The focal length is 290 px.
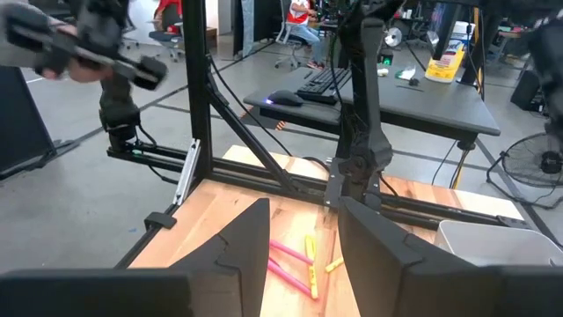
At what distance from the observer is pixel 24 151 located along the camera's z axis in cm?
198.3

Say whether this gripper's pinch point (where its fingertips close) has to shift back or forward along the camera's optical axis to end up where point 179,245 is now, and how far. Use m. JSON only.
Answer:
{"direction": "forward", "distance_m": 0.420}

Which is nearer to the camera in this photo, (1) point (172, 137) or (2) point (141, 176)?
(2) point (141, 176)

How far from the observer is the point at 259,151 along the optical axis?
0.633m

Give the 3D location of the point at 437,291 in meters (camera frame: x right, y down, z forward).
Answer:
(0.029, 0.024, 0.051)

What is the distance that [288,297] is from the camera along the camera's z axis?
45.7 cm

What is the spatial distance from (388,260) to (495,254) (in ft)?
2.035

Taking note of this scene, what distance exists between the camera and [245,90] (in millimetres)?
3670

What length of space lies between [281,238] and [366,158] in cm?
22.8

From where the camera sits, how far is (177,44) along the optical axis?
479.5cm

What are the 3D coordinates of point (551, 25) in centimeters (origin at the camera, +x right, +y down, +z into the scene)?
(31.7, -15.7, 33.0)

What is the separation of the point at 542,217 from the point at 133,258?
8.825 ft

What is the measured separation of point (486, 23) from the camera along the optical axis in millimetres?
1010

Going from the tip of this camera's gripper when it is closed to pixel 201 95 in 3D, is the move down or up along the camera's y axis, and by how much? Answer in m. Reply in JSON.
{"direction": "up", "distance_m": 0.155}

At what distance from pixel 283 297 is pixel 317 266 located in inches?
3.48

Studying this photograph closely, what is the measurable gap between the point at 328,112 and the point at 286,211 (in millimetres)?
469

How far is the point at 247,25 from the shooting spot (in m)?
5.089

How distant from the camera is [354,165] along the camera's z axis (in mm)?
583

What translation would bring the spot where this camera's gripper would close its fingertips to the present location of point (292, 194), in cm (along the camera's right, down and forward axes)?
(2.2, 6.0, 56.0)

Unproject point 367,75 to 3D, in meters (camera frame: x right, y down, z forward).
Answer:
(0.164, -0.157, 0.525)

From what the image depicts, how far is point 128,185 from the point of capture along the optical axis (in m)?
1.952

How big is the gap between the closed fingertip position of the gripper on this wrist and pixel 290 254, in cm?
43.6

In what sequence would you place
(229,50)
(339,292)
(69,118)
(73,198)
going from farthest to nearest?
(229,50), (69,118), (73,198), (339,292)

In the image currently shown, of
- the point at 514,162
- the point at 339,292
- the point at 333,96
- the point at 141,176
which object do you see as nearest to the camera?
the point at 339,292

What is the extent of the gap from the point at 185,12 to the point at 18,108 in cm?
207.4

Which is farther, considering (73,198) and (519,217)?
(73,198)
